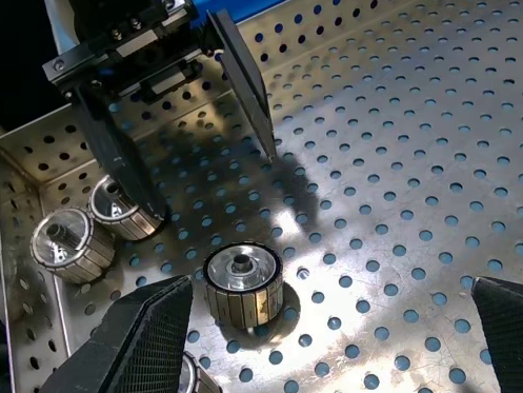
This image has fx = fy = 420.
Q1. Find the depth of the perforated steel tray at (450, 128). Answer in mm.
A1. 225 mm

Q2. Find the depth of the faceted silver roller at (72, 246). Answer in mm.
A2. 207 mm

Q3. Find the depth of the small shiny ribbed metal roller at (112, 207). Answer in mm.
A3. 212 mm

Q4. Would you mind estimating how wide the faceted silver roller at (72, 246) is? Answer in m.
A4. 0.040 m

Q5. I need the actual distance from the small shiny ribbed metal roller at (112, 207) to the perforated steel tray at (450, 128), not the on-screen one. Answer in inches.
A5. 7.3 in

